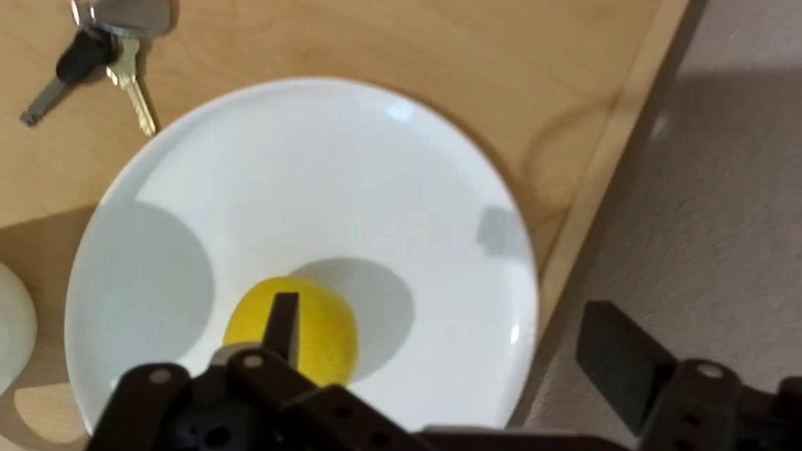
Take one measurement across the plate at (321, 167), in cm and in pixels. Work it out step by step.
Actual size ≈ 25.6 cm
Edges: (75, 258), (531, 251)
Size in pixels = √((531 − 75)² + (258 − 251)²) = 456 px
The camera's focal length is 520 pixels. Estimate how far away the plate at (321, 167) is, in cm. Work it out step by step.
Depth = focal length × actual size / size in pixels = 520 × 25.6 / 456 = 29.2 cm
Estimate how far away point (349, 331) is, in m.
0.257
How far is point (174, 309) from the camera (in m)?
0.283
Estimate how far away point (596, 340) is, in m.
0.152
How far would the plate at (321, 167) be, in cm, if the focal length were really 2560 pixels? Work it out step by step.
Depth = focal length × actual size / size in pixels = 2560 × 25.6 / 456 = 143.7 cm
